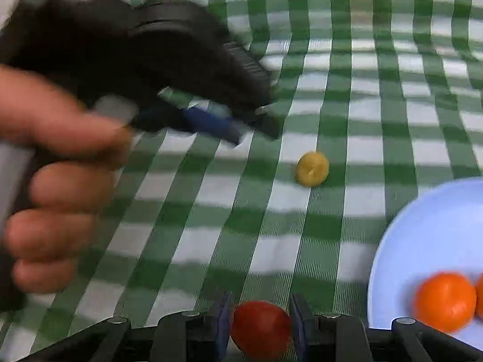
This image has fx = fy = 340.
**Would turning the camera left reduce the error in centring the checked cloth at 422,68?
1: yes
2: no**
2

**To set a cup down as far from the checked cloth at 422,68 as possible, which side of the image should it go on, left or right?
1: left
2: right**
1

